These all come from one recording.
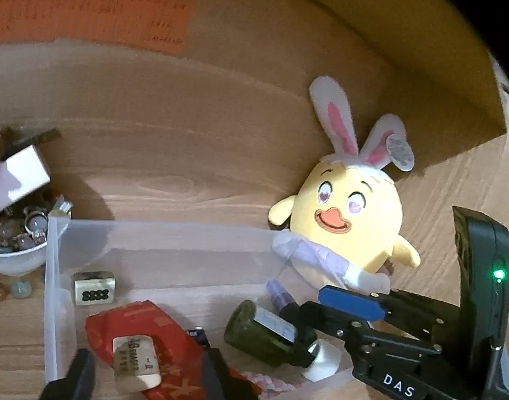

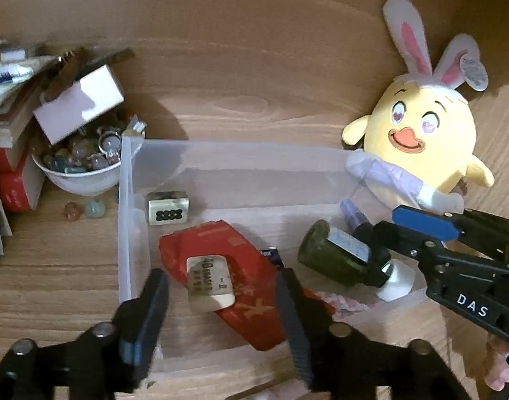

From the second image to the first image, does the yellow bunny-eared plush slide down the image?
yes
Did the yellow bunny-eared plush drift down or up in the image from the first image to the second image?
up
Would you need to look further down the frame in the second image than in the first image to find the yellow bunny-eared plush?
no
